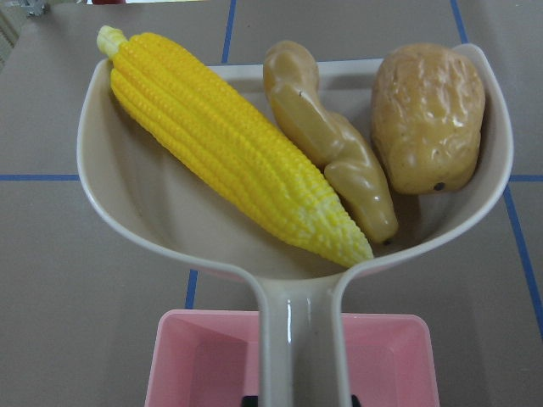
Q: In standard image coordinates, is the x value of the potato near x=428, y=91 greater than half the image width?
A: Yes
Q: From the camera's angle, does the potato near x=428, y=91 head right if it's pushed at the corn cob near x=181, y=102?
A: No
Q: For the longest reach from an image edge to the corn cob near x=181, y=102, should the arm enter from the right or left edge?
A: Right
